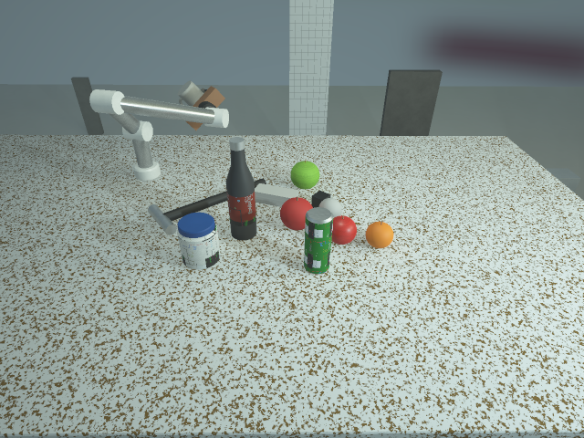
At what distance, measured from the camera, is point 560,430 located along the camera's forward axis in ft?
1.731

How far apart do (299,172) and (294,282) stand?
0.358 meters

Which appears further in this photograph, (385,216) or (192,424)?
(385,216)

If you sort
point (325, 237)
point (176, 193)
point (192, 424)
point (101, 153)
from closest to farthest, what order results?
point (192, 424), point (325, 237), point (176, 193), point (101, 153)

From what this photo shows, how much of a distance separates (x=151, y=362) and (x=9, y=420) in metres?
0.192

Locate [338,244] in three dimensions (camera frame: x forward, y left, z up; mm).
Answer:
(852, -102, -56)

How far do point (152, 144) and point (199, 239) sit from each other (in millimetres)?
701

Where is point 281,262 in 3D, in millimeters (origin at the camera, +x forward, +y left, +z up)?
(812, 22, -92)

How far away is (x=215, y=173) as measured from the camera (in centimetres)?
113.7

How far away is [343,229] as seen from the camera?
2.703 ft

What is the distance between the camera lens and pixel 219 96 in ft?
3.951

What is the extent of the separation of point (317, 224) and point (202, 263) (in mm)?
251

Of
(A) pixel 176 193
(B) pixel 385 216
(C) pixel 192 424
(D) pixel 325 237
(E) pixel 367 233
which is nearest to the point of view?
(C) pixel 192 424

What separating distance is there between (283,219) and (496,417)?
1.760ft

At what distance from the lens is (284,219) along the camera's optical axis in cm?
87.6

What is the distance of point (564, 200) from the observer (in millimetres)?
1027

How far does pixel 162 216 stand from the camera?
90.3 centimetres

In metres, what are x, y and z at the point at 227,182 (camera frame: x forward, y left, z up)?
(0.804, 0.135, 0.076)

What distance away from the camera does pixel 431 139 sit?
1364 mm

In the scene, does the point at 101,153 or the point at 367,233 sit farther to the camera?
the point at 101,153

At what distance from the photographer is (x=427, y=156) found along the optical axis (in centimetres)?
124.6

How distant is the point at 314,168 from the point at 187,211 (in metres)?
0.348
